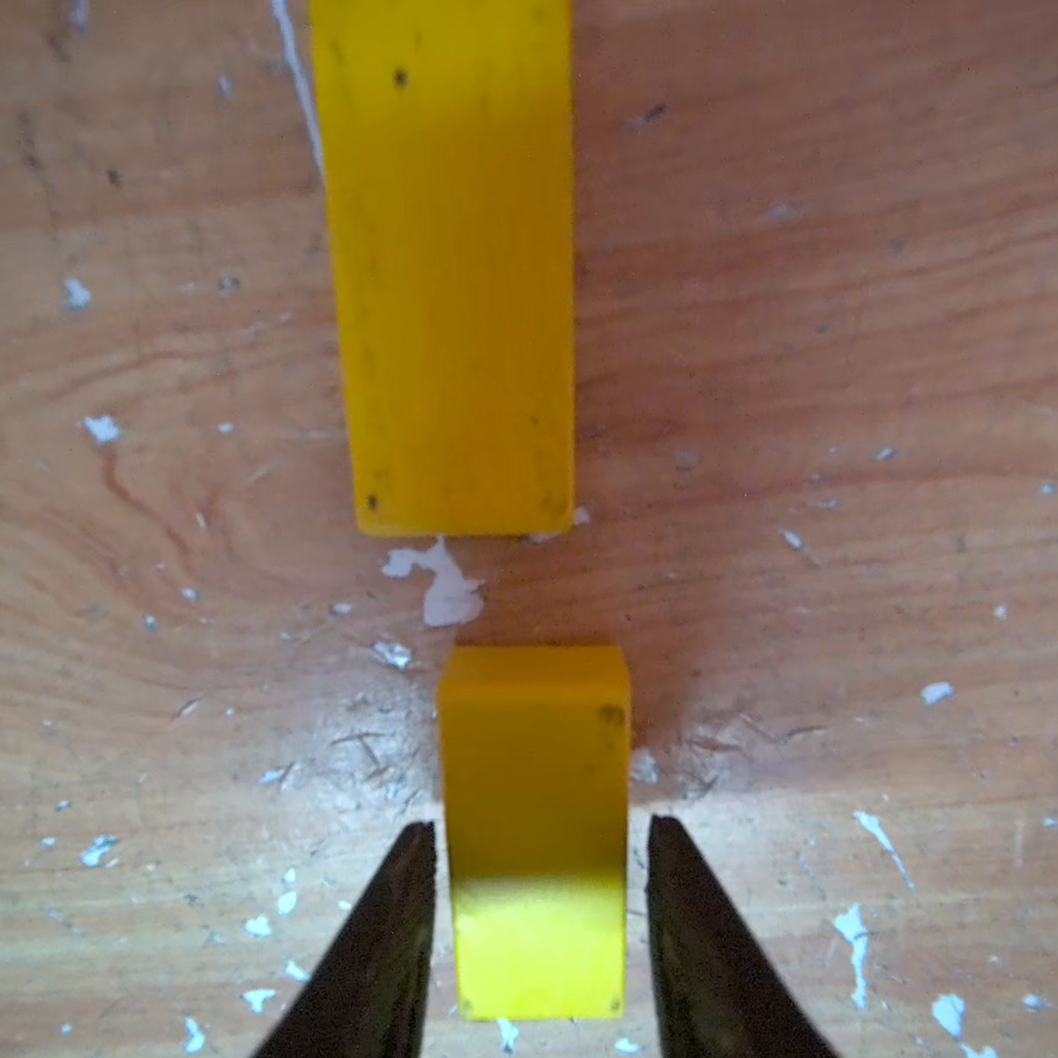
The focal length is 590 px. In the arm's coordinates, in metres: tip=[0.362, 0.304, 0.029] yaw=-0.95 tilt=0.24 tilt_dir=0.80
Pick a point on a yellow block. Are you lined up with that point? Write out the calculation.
Yellow block: pixel (571, 935)
Going straight down, the gripper lands at: (550, 855)
Offset right in the image ~ 0.003 m
Offset up in the image ~ -0.001 m
Image right, in the arm's axes = (cos(yaw), sin(yaw)) = (cos(-0.95), sin(-0.95)) = (0.582, -0.813)
Image up, in the arm's axes = (-sin(yaw), cos(yaw)) = (0.813, 0.582)
Move = offset right * image right + offset up * image up = 0.003 * (0.582, -0.813) + (-0.001) * (0.813, 0.582) = (0.001, -0.003) m
New position = tip + move = (0.362, 0.304) + (0.001, -0.003) = (0.363, 0.301) m
Length of the move = sqrt(0.001**2 + (-0.003)**2) = 0.003 m
Lined up (within 0.02 m)? 0.003 < 0.02, so yes
